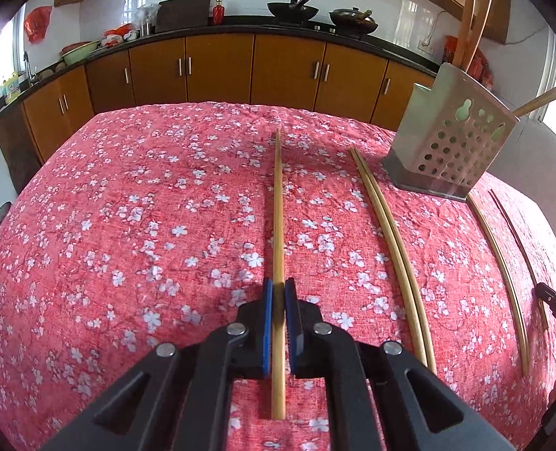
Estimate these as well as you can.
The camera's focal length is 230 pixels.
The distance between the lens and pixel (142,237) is 141 millimeters.
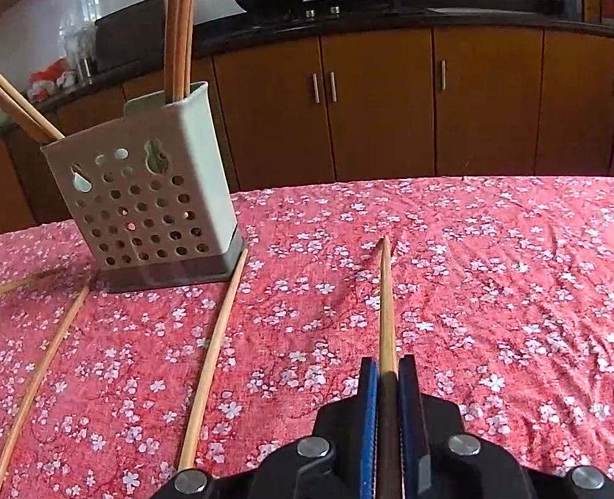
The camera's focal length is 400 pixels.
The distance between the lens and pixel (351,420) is 82 millimeters.
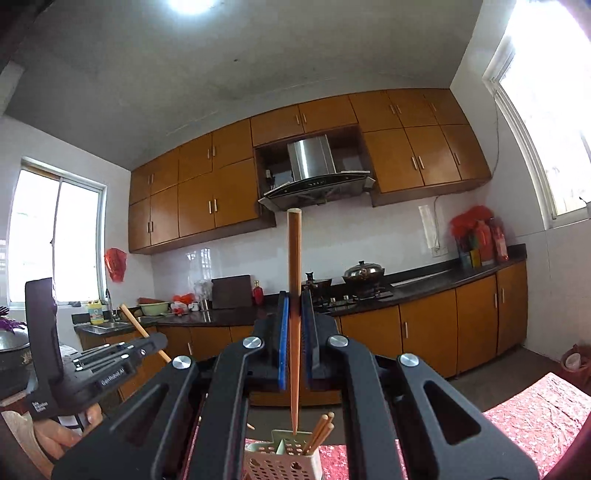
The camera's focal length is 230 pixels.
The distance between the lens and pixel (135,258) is 2120 millimeters.
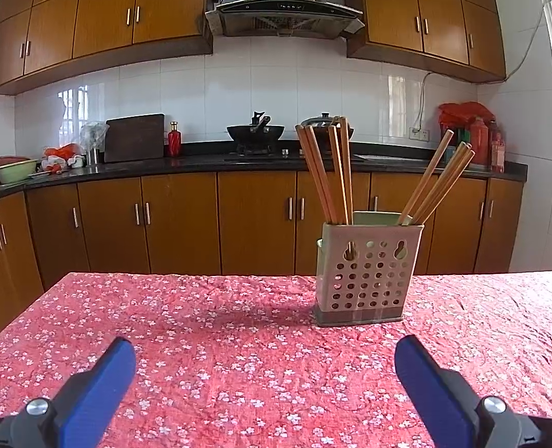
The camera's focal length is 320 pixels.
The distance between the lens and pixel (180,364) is 320 millimeters.
